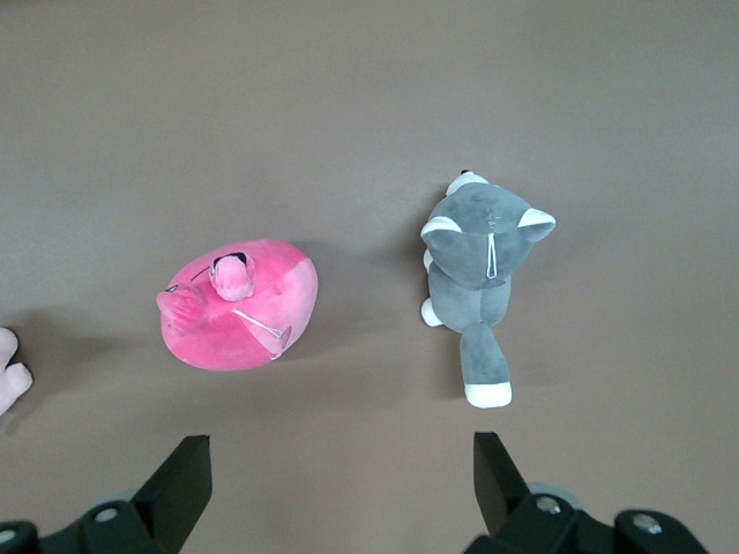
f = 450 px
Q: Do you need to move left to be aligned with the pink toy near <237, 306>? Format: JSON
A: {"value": true}
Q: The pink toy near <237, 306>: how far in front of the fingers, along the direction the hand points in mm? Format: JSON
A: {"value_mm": 293}
